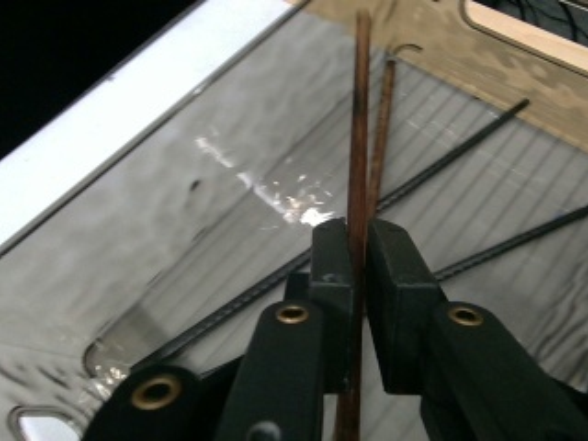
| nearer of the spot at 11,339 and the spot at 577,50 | the spot at 11,339 |
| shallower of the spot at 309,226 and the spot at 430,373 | the spot at 430,373 |
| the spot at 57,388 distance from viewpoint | 0.16 metres |
